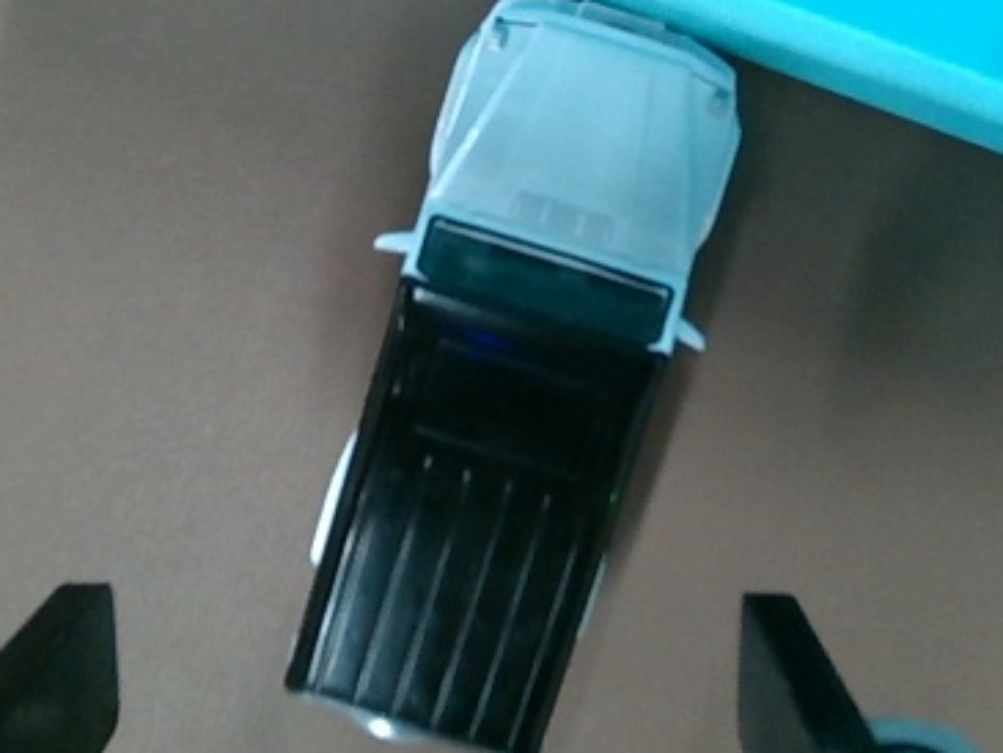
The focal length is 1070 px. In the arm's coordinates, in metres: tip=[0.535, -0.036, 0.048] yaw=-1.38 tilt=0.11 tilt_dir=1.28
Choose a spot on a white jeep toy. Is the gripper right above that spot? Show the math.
White jeep toy: pixel (528, 443)
Going straight down, the gripper lands at: (442, 598)
Offset right in the image ≈ 0.014 m
Offset up in the image ≈ 0.026 m
Image right, in the arm's axes = (cos(yaw), sin(yaw)) = (cos(-1.38), sin(-1.38)) = (0.190, -0.982)
Image up, in the arm's axes = (-sin(yaw), cos(yaw)) = (0.982, 0.190)
Move = offset right · image right + offset up · image up = 0.014 · (0.190, -0.982) + 0.026 · (0.982, 0.190) = (0.028, -0.009) m
Target = tip + move = (0.535, -0.036) + (0.028, -0.009) = (0.563, -0.045) m
Distance to move = √(0.028² + (-0.009)²) = 0.029 m
Lined up (within 0.02 m)? 0.029 ≥ 0.02, so no
